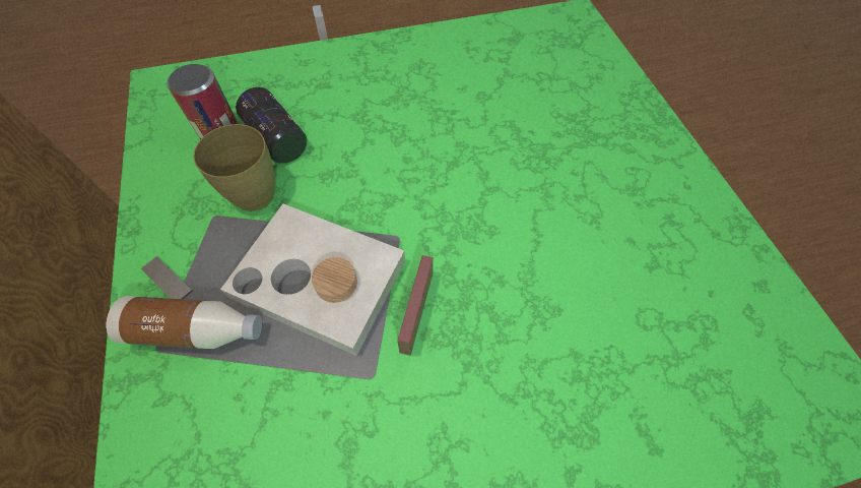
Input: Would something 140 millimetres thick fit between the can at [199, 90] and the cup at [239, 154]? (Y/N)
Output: N
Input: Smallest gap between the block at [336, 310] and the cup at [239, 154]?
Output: 30 millimetres
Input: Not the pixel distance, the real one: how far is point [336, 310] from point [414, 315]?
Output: 102 millimetres
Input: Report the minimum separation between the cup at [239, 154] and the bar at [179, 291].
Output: 122 millimetres
